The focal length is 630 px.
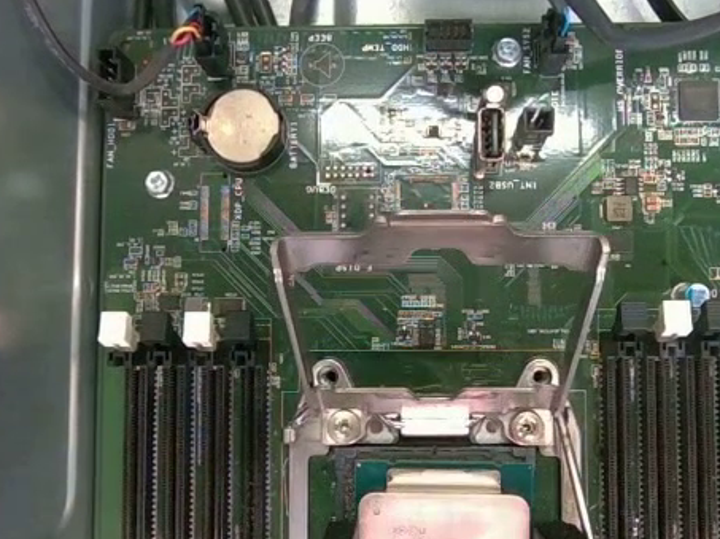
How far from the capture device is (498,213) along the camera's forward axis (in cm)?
16.8

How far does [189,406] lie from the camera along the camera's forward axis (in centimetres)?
16.7

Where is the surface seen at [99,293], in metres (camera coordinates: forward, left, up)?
(0.175, 0.070, -0.007)

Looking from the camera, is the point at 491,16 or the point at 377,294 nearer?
the point at 377,294

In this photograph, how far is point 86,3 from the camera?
0.177 meters

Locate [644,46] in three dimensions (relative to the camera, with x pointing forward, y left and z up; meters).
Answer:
(0.159, -0.073, 0.057)

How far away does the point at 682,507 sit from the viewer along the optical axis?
152 mm

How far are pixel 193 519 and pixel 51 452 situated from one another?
3.8 centimetres

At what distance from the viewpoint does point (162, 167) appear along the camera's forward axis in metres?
0.178

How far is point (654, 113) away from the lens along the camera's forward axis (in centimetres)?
16.7

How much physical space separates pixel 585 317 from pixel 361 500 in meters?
0.075

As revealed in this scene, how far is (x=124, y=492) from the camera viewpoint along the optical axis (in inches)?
6.55

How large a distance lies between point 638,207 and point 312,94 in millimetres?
93

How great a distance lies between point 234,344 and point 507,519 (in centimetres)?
8.2

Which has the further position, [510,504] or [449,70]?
[449,70]

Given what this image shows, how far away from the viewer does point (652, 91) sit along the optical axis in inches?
6.61
